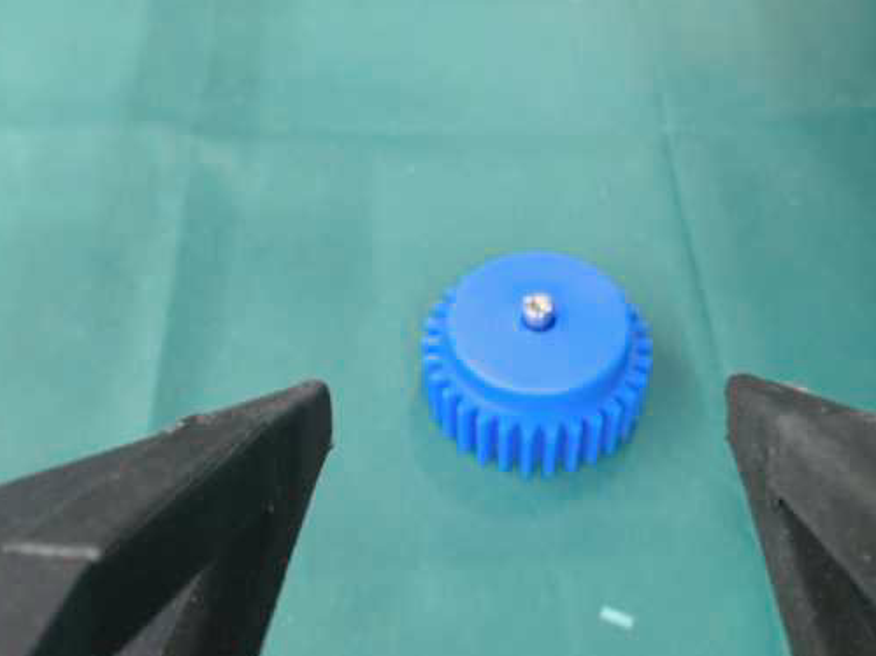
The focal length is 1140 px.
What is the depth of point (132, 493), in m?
0.10
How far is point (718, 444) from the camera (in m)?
0.45
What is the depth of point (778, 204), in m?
0.53
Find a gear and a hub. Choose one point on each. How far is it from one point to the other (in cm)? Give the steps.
Gear: at (539, 360), depth ≈ 42.2 cm
Hub: at (539, 311), depth ≈ 43.0 cm
Offset across the image ≈ 1.8 cm
Depth offset = 43.0 - 42.2 = 0.8 cm
Straight-line distance = √(offset across the image² + depth offset²) = √(1.8² + 0.8²) = 2.0 cm
